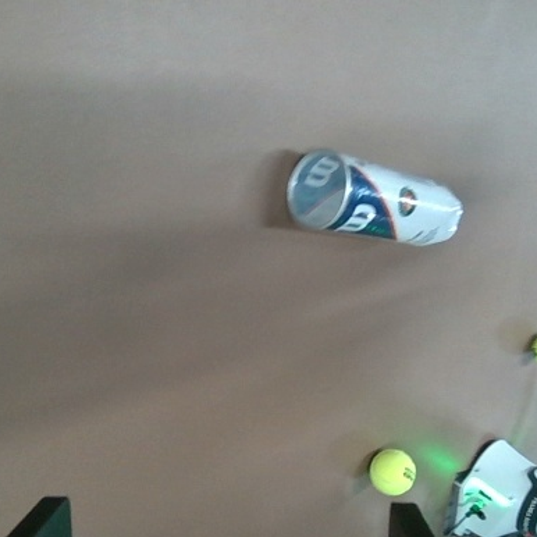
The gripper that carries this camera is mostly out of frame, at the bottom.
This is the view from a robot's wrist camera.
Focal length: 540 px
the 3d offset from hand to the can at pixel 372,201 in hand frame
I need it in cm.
The fingertips need to go 11.1 cm to the right, 15.2 cm up and 35.9 cm forward.
